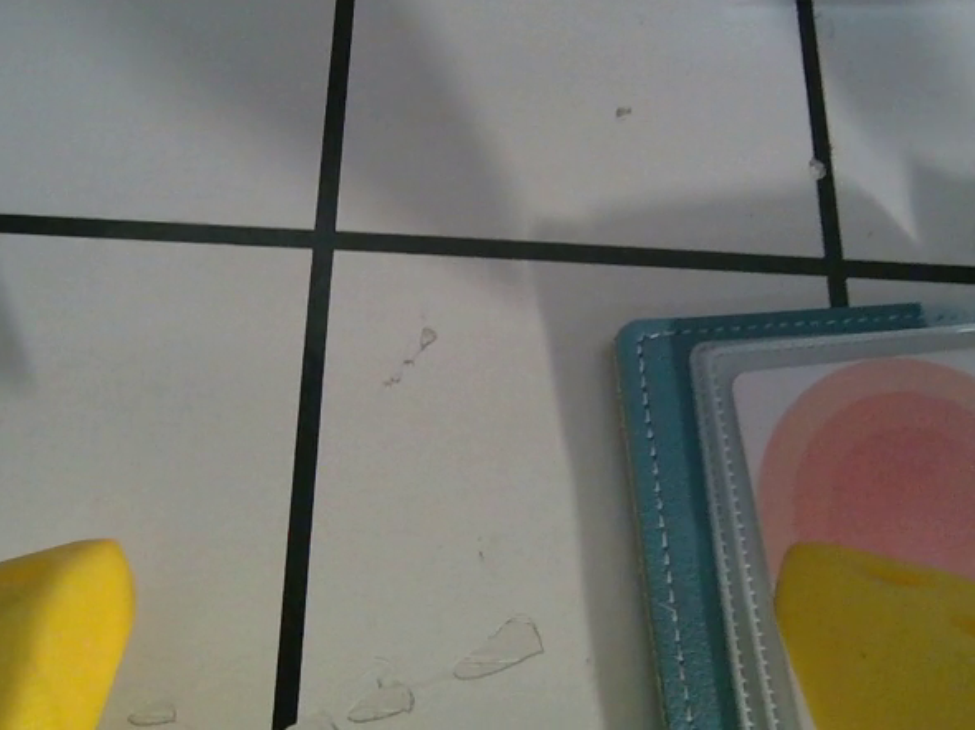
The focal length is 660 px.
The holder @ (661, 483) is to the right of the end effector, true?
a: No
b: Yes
b
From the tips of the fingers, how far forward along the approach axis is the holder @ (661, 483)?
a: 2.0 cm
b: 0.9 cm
a
